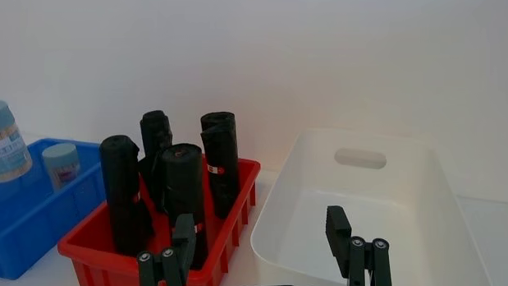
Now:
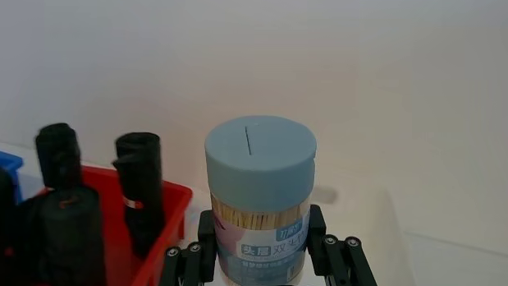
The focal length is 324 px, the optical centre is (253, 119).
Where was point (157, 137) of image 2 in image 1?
[232, 114]
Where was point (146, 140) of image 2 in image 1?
[224, 116]
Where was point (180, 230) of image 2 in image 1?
[252, 197]
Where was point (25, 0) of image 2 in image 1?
[115, 25]
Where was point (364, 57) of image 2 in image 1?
[397, 37]
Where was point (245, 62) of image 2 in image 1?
[295, 53]
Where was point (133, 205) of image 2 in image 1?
[216, 170]
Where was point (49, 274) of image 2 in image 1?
[169, 209]
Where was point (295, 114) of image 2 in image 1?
[341, 94]
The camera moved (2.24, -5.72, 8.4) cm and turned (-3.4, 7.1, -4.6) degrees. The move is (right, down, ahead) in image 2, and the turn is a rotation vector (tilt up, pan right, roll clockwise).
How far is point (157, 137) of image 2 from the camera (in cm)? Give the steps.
In image 1: (232, 114)
Lens distortion: small
Without the rotation = (232, 114) rotated by (3.4, -7.1, 4.6) degrees = (192, 91)
Shift in y = 91 - 137 = -46 px
Pixels from centre = 91 - 119 = -28 px
Depth = (focal length * move down - pixels from centre * move ahead) / shift = (324 * (-5.72) - (-28) * 8.4) / (-46) = (-1853.28 - (-235.2)) / (-46) = -1618.08 / (-46) = 35.2 cm
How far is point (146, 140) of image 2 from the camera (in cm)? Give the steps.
In image 1: (224, 116)
Lens distortion: small
Without the rotation = (224, 116) rotated by (3.4, -7.1, 4.6) degrees = (184, 92)
Shift in y = 92 - 140 = -48 px
Pixels from centre = 92 - 119 = -27 px
Depth = (focal length * move down - pixels from centre * move ahead) / shift = (324 * (-5.72) - (-27) * 8.4) / (-48) = (-1853.28 - (-226.8)) / (-48) = -1626.48 / (-48) = 33.9 cm
